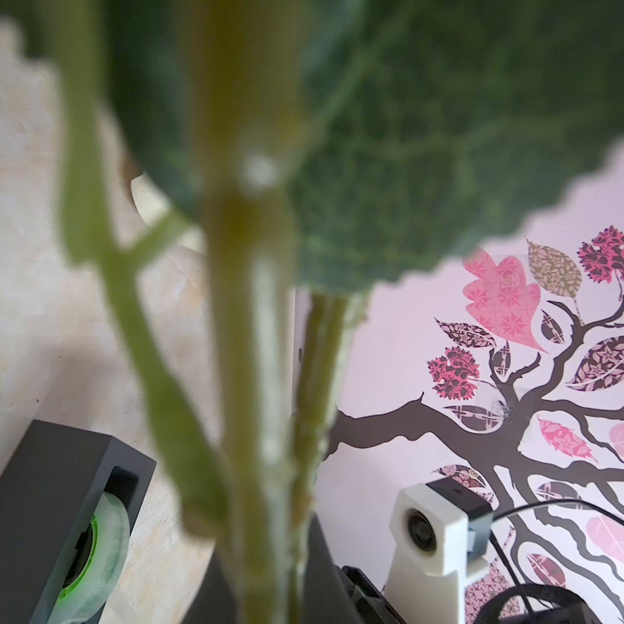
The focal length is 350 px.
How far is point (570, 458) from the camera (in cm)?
53.9
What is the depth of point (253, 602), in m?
0.062
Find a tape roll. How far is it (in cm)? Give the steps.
Position in the image: (92, 579)
Endpoints: (78, 558), (120, 574)
Span in pixels = sqrt((120 - 78)**2 + (574 - 558)**2) = 45 px
Actual span ~ 1.9 cm
Depth = focal length * actual span / span in pixels = 350 * 1.9 / 45 = 14.8 cm
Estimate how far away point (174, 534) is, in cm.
31.2
